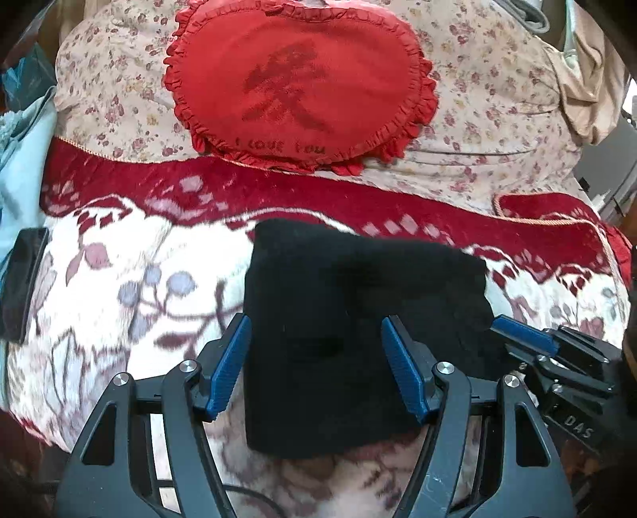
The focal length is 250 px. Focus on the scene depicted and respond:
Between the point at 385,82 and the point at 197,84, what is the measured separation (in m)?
0.260

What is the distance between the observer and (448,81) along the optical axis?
36.2cm

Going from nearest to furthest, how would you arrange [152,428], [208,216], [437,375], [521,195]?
[437,375], [152,428], [208,216], [521,195]

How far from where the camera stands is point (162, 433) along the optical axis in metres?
0.118

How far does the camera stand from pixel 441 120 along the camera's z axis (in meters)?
0.378

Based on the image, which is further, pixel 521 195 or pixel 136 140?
pixel 521 195

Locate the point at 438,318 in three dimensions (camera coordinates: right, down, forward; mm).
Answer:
(94, 44, 167)

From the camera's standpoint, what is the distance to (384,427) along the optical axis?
12.9 cm

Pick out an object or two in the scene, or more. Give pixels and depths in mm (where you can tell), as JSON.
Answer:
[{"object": "dark phone", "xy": [22, 287]}, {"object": "floral quilt", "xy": [498, 120], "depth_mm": 385}, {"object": "red heart-shaped pillow", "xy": [299, 88], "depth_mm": 260}, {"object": "black pants", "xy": [358, 303]}]

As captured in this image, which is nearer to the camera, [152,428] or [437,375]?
[437,375]

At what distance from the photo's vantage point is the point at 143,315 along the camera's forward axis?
0.159 metres

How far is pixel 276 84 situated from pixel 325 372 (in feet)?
1.056

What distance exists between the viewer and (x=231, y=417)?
0.137 metres

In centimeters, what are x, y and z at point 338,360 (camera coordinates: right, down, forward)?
(1.4, 6.1, 14.4)

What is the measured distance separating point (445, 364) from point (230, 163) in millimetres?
325

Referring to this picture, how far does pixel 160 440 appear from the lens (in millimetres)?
115

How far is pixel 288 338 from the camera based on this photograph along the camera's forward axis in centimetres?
14.4

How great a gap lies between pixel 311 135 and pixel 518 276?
364 millimetres
